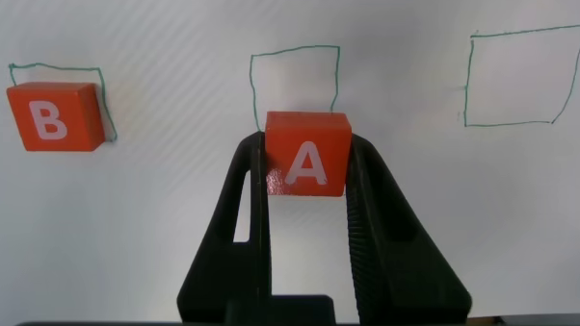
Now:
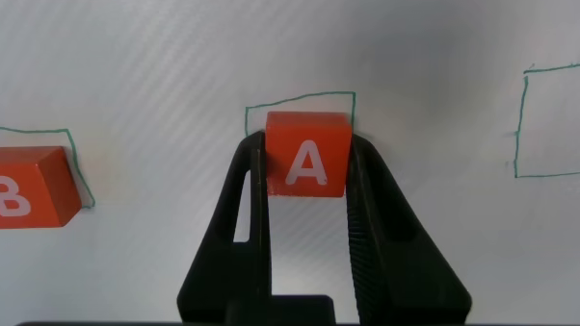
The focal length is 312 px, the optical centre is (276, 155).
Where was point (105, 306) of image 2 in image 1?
[117, 236]
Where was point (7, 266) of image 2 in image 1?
[32, 195]
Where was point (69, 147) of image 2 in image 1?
[99, 84]
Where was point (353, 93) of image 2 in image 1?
[338, 47]
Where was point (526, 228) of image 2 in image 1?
[474, 171]
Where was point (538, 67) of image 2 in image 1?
[481, 33]
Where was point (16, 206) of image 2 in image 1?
[55, 130]
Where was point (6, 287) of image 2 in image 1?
[30, 215]
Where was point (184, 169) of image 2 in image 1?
[196, 108]
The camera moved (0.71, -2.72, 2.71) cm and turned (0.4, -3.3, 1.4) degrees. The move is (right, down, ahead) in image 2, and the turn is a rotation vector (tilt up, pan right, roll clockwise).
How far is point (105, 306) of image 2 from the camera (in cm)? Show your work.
Same point in image 1: (117, 236)
Lens distortion: small
Corrected for the turn = (117, 236) rotated by (-0.4, 3.3, -1.4) degrees = (141, 240)
Disparity in y = 240 - 306 = -66 px
Pixels from centre = 240 - 155 = 85 px
Depth = (focal length * move down - pixels from centre * move ahead) / disparity = (312 * (-2.72) - 85 * 2.71) / (-66) = (-848.64 - 230.35) / (-66) = -1078.99 / (-66) = 16.3 cm
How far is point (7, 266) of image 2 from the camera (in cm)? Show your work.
Same point in image 1: (32, 195)
Lens distortion: small
Corrected for the turn = (32, 195) rotated by (-0.4, 3.3, -1.4) degrees = (61, 201)
Disparity in y = 201 - 266 = -65 px
Pixels from centre = 201 - 155 = 46 px
Depth = (focal length * move down - pixels from centre * move ahead) / disparity = (312 * (-2.72) - 46 * 2.71) / (-65) = (-848.64 - 124.66) / (-65) = -973.3 / (-65) = 15.0 cm
